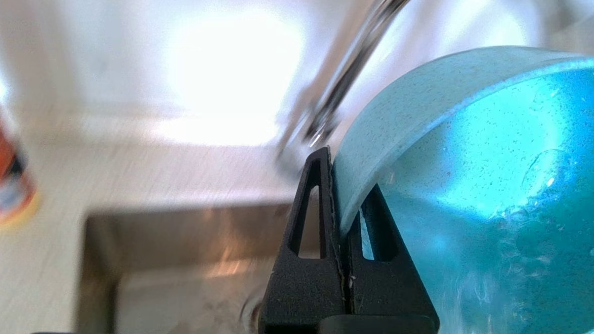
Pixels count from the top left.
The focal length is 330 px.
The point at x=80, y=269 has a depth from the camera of 30.5 centimeters.
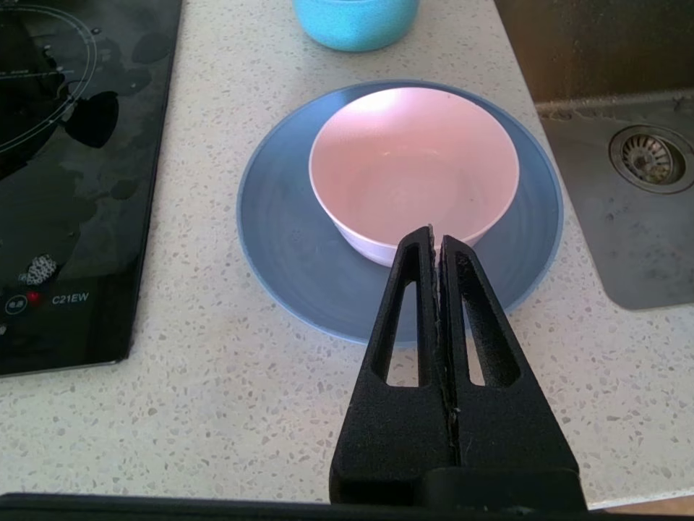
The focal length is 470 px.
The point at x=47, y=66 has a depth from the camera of 36.8 centimeters.
